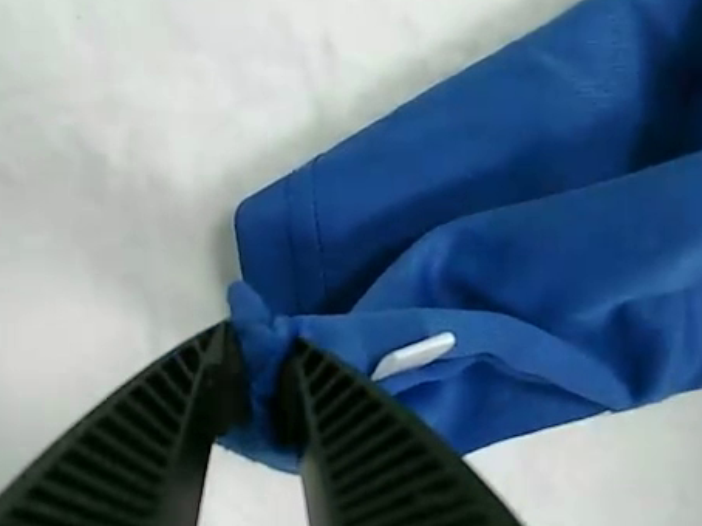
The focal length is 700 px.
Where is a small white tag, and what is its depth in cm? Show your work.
Position in the image: (413, 356)
Opposite edges: (375, 371), (456, 340)
Apparent size = sqrt((456 - 375)**2 + (371 - 340)**2) = 87 px
Actual size ~ 1.8 cm
Depth = focal length * actual size / apparent size = 700 * 1.8 / 87 = 14.5 cm
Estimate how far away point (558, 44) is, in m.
0.160
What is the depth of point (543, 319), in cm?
15.8
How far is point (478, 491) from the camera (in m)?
0.088
